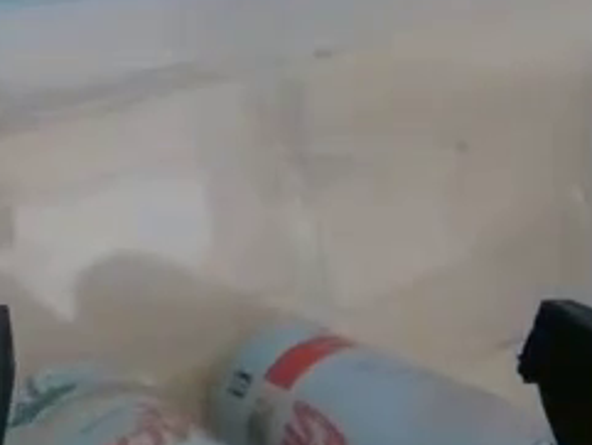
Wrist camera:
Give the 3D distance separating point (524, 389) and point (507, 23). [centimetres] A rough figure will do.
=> 15 cm
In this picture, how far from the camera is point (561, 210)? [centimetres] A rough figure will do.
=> 36 cm
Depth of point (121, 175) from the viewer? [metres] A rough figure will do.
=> 0.26 m
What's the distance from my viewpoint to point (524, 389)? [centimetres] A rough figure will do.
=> 36 cm
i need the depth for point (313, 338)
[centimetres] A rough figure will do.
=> 25 cm
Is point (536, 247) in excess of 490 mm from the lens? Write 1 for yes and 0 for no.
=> 0
